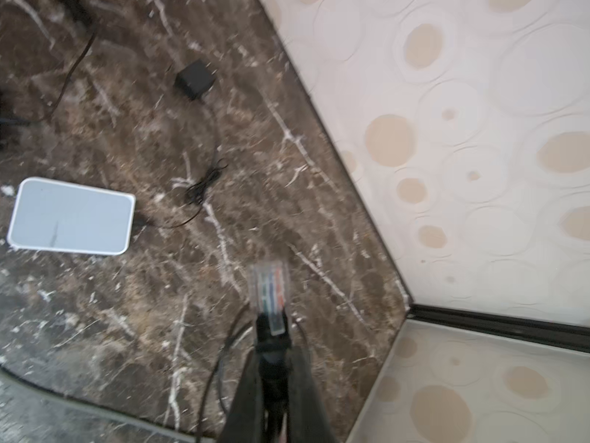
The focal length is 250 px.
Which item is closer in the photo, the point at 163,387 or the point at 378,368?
the point at 163,387

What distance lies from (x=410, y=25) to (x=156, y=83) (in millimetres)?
405

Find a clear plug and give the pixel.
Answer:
[270,286]

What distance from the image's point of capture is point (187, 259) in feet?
1.127

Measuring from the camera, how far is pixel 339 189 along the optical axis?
1.829ft

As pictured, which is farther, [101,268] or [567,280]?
[567,280]

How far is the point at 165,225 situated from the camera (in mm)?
331

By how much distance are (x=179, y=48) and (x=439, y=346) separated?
2.553ft

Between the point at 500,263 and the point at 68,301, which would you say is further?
the point at 500,263

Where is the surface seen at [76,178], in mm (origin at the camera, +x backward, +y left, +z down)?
(-279, 264, -49)

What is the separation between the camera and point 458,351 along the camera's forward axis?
58.1 cm

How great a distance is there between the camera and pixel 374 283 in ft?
1.916

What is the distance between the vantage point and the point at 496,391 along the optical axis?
491mm

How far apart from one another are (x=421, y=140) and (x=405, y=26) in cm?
18.0

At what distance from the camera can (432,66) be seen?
419 mm

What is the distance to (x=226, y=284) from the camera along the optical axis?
375mm

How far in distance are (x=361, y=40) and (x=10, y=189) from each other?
55.0 centimetres

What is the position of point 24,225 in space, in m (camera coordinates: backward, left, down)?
(-0.234, 0.278, 0.004)
